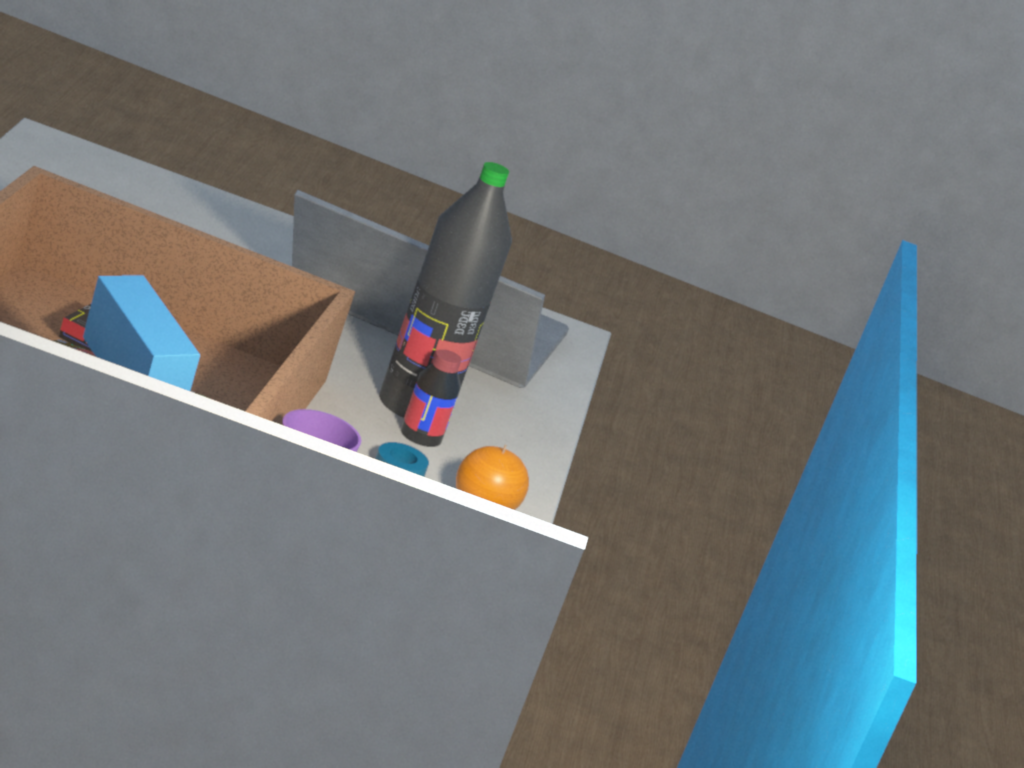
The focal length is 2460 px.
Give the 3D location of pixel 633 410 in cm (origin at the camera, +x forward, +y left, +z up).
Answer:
(512.9, -25.4, -5.5)

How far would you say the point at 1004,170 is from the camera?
18.360 ft

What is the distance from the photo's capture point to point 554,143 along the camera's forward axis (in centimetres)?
580.8

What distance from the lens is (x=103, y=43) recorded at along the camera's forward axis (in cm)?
596.6

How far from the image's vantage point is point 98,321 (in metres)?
2.53

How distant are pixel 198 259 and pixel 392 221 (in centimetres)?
281.0

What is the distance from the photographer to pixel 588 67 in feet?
18.77

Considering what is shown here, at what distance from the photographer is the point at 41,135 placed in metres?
3.22

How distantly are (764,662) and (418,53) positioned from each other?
10.084ft

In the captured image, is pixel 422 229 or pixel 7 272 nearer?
pixel 7 272

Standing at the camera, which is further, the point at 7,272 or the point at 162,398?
the point at 7,272

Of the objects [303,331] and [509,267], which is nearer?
[303,331]

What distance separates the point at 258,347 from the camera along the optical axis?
284.1 cm

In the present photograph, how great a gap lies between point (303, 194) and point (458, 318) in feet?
0.83

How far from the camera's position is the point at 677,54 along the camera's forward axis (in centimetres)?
566.4

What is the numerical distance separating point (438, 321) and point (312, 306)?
0.15 m

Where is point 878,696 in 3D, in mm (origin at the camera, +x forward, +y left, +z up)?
(2161, -323, -275)
